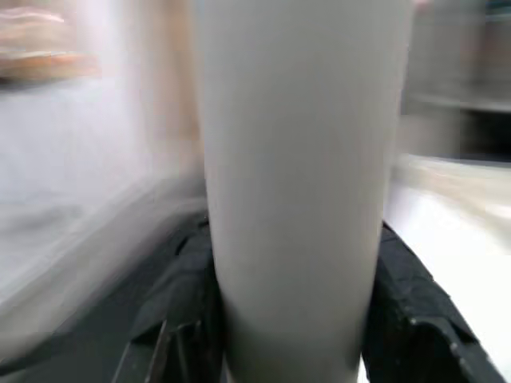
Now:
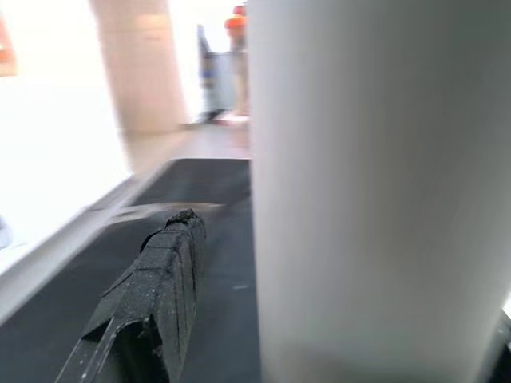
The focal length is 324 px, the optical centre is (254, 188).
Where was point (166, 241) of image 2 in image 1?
on the gripper
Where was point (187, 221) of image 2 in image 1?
on the gripper
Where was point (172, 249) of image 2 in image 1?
on the gripper
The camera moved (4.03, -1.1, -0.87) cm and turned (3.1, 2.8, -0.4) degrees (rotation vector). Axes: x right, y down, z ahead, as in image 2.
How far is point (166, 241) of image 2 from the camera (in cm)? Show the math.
Same point in image 1: it moves with the camera, so can't triangulate
Depth by eye ≈ 8.2 cm
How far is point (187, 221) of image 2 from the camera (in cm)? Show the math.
Same point in image 1: it moves with the camera, so can't triangulate
Depth by eye ≈ 9.4 cm
